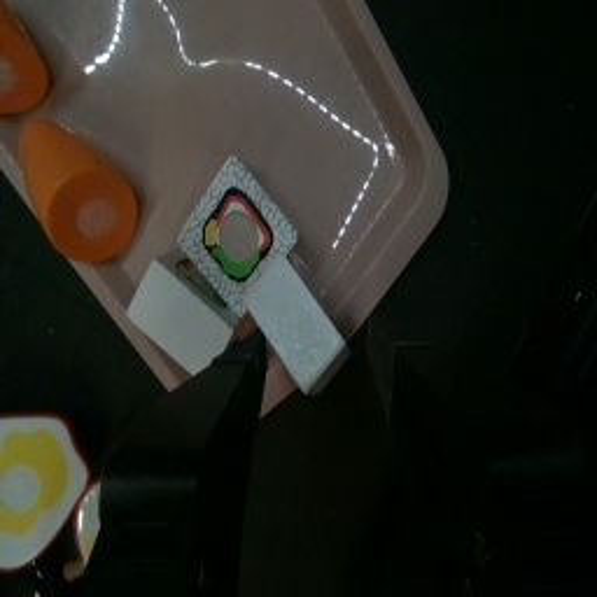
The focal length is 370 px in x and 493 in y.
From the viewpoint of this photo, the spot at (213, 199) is 16.2 cm away.
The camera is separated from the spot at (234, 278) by 16.4 cm.
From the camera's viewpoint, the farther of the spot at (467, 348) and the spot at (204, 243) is the spot at (467, 348).
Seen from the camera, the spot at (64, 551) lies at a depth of 17.6 cm.
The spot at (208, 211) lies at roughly 16.2 cm from the camera.
